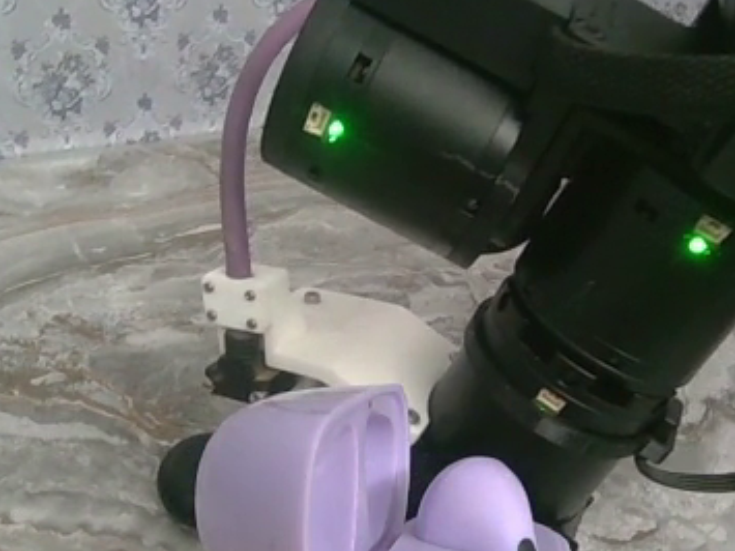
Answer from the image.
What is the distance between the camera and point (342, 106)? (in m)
From where the picture was taken, point (342, 106) is about 0.184 metres away.
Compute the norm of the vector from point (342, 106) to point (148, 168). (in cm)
The actual distance between point (342, 106) and point (148, 168) is close to 44.2 centimetres.
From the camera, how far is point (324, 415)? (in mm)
From where the picture was taken, point (324, 415) is about 73 millimetres away.
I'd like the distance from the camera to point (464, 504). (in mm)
From the lens, point (464, 504) is about 85 millimetres away.
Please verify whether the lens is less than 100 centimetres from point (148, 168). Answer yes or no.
Yes
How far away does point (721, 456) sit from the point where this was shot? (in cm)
The distance from the camera to point (721, 456) is 45.7 centimetres.
